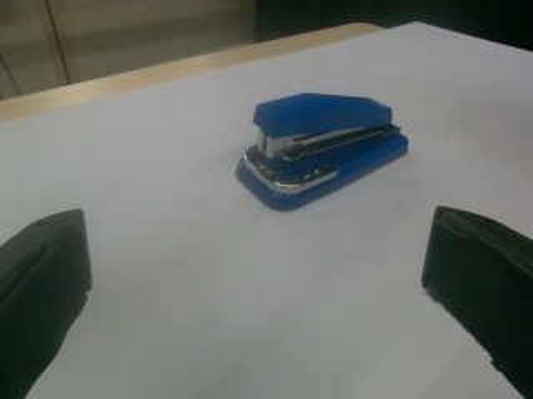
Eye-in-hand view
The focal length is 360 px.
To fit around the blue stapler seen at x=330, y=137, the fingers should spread seven centimetres.
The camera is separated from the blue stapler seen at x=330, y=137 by twenty-five centimetres.
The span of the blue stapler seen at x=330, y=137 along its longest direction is eleven centimetres.
